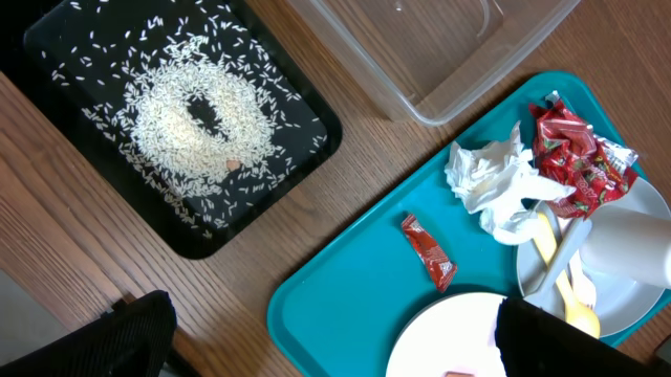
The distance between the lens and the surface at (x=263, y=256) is 347mm.
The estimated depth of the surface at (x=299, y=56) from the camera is 329mm.
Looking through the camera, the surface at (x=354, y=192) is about 350mm away.
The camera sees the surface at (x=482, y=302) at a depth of 364mm.
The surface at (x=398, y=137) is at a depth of 349mm.
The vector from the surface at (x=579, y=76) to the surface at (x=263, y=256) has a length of 384mm.
